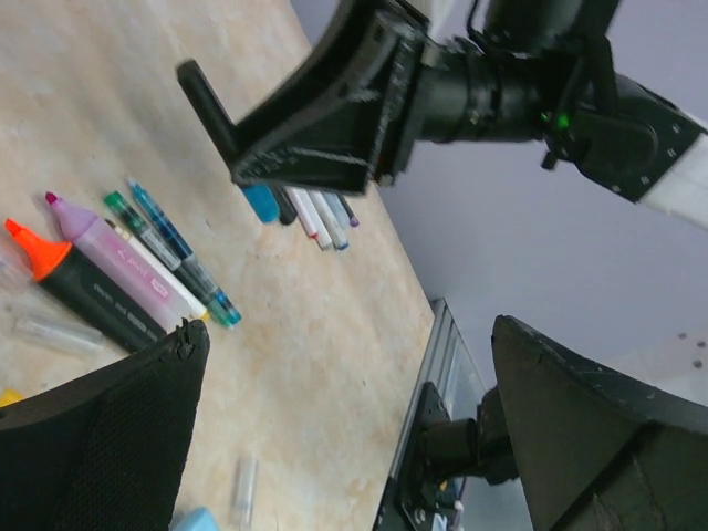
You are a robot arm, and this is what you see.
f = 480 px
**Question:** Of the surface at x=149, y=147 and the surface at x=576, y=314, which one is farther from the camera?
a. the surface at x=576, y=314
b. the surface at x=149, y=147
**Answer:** a

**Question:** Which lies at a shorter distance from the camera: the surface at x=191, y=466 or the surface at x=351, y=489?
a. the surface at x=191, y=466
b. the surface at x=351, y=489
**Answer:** a

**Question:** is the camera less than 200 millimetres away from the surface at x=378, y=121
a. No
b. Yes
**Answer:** a

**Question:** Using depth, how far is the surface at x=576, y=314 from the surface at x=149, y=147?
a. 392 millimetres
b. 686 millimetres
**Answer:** b

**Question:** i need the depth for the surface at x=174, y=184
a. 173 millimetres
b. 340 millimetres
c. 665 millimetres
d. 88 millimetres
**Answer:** b

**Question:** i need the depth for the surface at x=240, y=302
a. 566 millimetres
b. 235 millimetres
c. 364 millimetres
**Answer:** c

